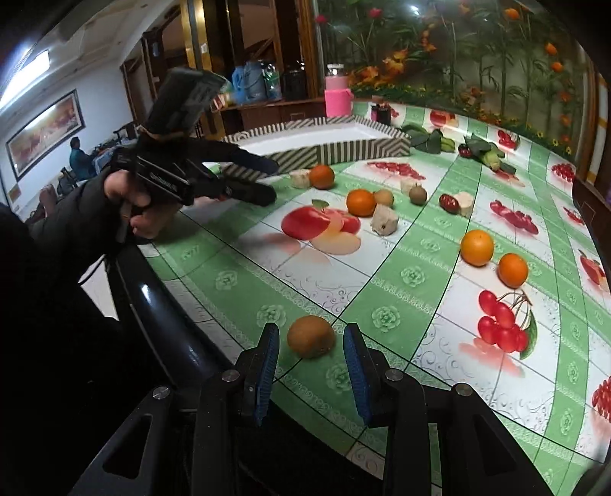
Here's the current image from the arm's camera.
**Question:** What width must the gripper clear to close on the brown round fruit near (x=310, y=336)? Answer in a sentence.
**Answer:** The brown round fruit near (x=310, y=336) measures 2.8cm across.

